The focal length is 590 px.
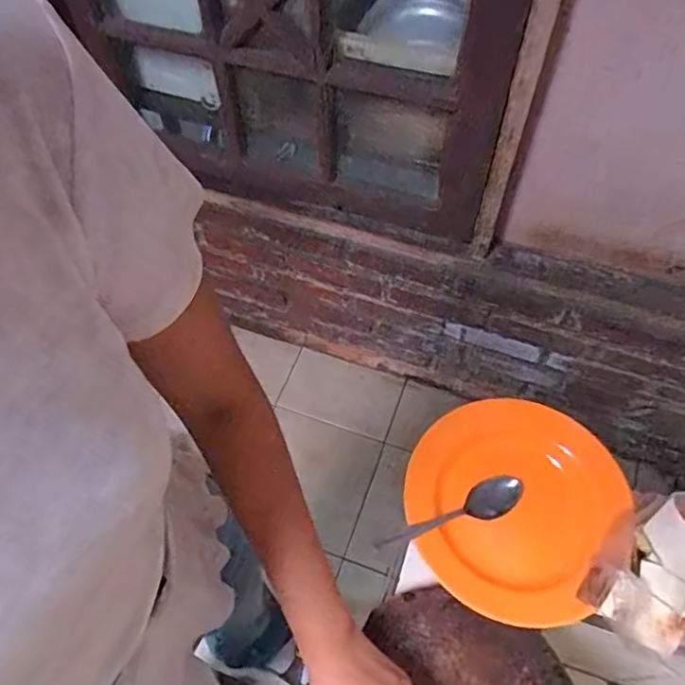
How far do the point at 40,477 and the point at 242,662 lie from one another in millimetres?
1051

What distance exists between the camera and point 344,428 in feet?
4.72

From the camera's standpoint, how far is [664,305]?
1.05 m

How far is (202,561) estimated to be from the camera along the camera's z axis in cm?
45.8

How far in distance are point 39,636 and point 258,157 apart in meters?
1.03

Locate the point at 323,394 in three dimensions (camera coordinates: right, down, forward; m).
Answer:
(-0.049, 0.130, 1.484)

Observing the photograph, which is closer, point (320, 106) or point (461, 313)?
point (320, 106)

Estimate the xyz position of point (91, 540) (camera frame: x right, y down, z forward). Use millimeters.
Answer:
(-102, 81, 239)

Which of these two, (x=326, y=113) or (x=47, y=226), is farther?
(x=326, y=113)

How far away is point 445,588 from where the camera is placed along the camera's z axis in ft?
1.73

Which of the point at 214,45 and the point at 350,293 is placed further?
the point at 350,293

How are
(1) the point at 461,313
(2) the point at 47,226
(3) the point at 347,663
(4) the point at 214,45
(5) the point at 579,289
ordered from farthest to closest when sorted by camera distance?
(1) the point at 461,313 → (5) the point at 579,289 → (4) the point at 214,45 → (3) the point at 347,663 → (2) the point at 47,226

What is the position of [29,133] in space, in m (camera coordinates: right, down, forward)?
(-0.112, -0.074, 0.209)

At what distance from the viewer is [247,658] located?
3.615 feet

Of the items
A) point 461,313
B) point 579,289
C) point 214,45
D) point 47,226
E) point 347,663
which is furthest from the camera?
point 461,313

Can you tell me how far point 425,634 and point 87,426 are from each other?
38.8 centimetres

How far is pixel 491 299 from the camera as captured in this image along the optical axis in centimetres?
116.1

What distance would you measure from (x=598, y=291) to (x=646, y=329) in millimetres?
108

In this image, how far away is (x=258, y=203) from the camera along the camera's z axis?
119.9 cm

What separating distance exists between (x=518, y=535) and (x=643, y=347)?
2.264 feet

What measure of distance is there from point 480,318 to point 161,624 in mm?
937

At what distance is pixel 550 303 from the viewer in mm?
1104

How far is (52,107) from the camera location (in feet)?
0.70
